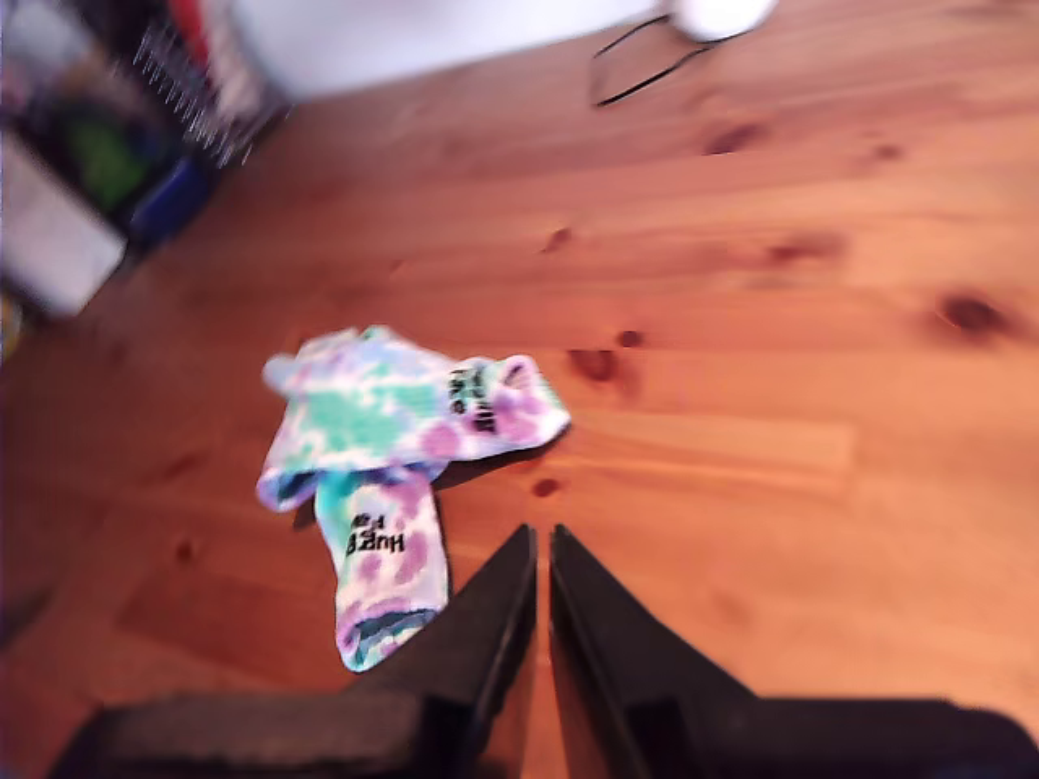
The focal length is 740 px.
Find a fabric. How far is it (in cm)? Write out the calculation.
Position in the image: (380, 413)
Opposite edges: (317, 514), (553, 393)
Size in the image = √((553 − 317)² + (514 − 393)²) = 265 px
Real size ≈ 14.9 cm
Distance = focal length × real size / size in the image = 740 × 14.9 / 265 = 41.6 cm
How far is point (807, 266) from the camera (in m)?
0.426
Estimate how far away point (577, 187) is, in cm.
57.1
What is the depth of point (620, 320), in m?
0.459
